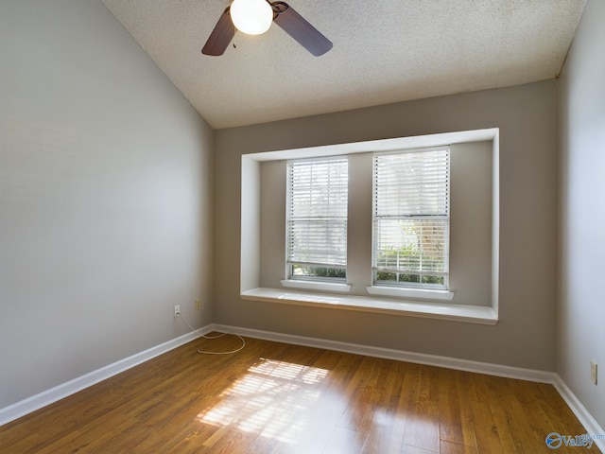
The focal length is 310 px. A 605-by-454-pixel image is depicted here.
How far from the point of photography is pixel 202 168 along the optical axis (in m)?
3.80

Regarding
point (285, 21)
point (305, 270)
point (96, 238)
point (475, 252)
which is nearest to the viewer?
point (285, 21)

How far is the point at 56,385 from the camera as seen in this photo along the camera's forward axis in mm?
2316

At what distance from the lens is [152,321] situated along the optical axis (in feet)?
10.2

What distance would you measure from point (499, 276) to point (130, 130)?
3555mm

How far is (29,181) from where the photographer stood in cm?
217

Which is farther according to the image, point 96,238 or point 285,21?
point 96,238

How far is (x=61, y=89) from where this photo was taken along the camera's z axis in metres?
2.37

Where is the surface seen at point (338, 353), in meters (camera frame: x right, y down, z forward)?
(0.38, 1.30, 3.25)

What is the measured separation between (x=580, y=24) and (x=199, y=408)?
3785mm

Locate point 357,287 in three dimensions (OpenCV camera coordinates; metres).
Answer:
(0.65, 0.70, 3.68)

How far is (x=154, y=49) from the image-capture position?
9.87 ft

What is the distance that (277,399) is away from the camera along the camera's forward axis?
236 cm

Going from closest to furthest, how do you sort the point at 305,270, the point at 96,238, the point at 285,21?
the point at 285,21 → the point at 96,238 → the point at 305,270

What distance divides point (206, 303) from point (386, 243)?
2.28 meters

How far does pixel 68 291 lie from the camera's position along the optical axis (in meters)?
2.40

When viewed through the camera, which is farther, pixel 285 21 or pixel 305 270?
pixel 305 270

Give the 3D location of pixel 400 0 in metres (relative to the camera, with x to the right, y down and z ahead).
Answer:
(0.71, -1.64, 2.28)

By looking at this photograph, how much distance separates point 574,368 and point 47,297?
381 centimetres

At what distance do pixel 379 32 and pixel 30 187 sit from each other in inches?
111

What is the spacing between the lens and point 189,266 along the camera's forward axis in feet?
11.8

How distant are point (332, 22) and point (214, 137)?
6.78 feet

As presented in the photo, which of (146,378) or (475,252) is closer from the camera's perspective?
(146,378)
